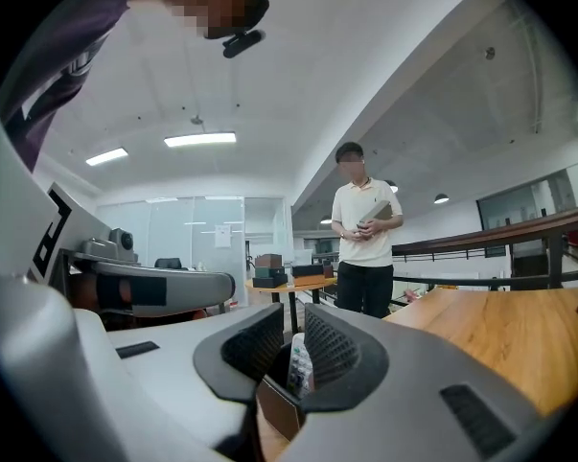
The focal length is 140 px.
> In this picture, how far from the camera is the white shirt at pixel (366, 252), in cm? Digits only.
80.9
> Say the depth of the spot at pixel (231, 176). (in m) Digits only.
3.009
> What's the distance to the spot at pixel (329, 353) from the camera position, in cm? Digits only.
7.2
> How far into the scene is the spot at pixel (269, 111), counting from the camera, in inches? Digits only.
83.3
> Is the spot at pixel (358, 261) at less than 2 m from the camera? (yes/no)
yes
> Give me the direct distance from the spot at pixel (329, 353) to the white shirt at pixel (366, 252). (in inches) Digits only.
34.0
